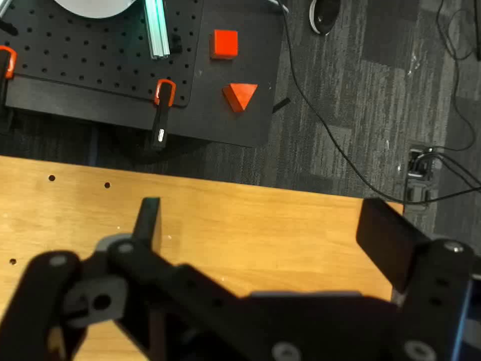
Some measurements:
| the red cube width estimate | 0.042 m. |
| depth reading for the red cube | 0.571 m. |
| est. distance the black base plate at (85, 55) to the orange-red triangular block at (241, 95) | 0.236 m. |
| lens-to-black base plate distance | 0.530 m. |
